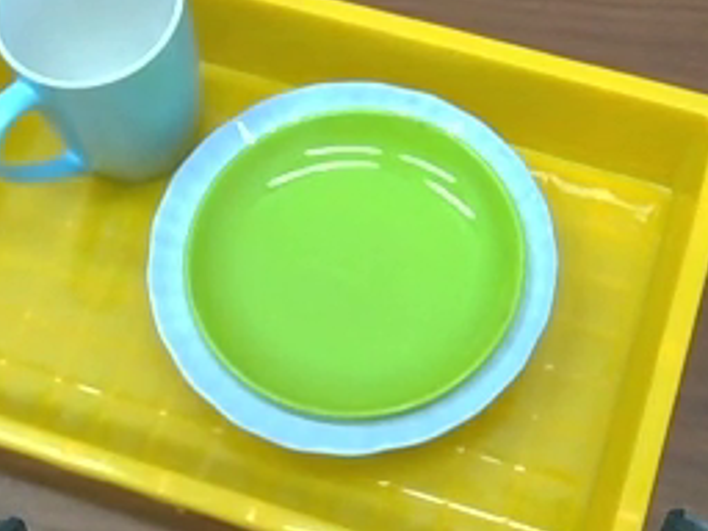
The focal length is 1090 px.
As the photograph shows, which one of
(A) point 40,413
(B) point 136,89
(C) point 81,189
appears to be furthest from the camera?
(C) point 81,189

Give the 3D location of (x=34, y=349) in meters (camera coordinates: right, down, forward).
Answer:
(-0.153, 0.041, 0.518)

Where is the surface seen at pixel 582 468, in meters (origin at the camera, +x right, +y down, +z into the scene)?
(0.103, 0.092, 0.484)

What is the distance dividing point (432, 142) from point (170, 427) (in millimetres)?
179

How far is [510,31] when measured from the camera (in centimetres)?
59.2

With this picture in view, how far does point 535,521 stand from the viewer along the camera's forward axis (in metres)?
0.47

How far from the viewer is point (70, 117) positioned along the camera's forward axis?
477mm

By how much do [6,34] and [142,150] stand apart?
8.0 centimetres

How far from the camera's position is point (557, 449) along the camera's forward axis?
489 millimetres

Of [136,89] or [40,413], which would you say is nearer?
[136,89]

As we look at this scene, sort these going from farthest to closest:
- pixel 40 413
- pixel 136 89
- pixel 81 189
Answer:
pixel 81 189 → pixel 40 413 → pixel 136 89

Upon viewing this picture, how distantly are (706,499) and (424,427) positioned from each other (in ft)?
0.45

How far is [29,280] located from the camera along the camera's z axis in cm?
53.4

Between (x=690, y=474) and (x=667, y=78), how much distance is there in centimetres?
21.0

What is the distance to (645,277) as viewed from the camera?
0.52 metres

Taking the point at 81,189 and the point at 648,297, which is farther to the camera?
the point at 81,189

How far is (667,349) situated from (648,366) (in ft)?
0.05

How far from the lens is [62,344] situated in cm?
51.9

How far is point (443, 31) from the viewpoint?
20.29 inches

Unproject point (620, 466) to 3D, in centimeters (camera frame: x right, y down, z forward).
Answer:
(10.9, 8.2, 43.8)

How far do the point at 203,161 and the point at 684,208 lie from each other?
0.726 ft

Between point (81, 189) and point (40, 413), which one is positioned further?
point (81, 189)

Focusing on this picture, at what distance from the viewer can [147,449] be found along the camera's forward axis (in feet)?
1.62
